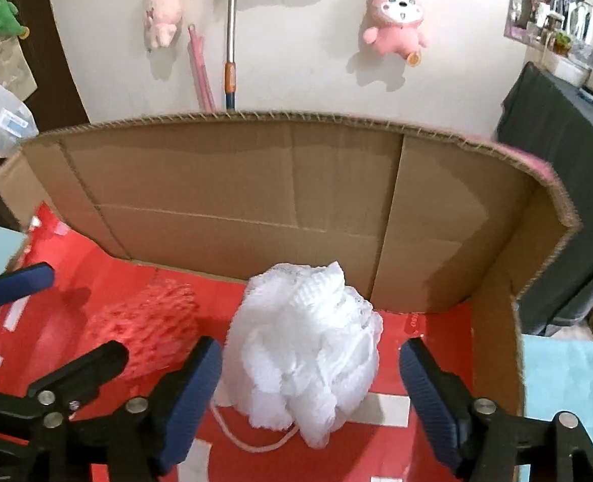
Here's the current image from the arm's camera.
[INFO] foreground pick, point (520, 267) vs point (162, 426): Point (162, 426).
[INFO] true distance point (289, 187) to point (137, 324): 4.5 in.
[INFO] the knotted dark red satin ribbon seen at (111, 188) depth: Not visible.
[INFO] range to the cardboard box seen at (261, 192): 6.2 in.
